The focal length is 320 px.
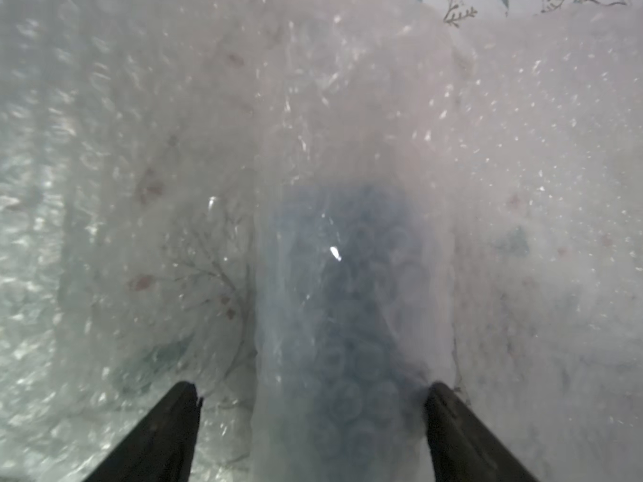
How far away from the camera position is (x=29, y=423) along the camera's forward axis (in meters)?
0.11

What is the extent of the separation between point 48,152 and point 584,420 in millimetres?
329

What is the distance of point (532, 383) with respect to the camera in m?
0.21

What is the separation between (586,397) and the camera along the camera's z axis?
22.6 centimetres

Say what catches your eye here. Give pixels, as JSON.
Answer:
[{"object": "bluish wrapped vase", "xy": [342, 312]}]

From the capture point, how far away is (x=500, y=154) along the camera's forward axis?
20.3 centimetres

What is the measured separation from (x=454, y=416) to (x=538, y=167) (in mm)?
195

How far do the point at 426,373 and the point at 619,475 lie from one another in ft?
0.82

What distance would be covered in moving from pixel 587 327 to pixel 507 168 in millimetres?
121

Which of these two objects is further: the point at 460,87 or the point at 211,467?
the point at 460,87

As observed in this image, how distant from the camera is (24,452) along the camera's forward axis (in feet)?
0.35

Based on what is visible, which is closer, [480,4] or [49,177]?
[49,177]

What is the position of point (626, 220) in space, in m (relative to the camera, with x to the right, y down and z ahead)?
(0.235, -0.015, 0.254)

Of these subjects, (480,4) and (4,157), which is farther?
(480,4)

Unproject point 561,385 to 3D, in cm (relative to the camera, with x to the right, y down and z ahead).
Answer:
(15.5, 8.6, 21.7)

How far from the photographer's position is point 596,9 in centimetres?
25.2

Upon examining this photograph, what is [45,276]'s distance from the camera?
0.11 meters

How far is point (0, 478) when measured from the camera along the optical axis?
0.345ft
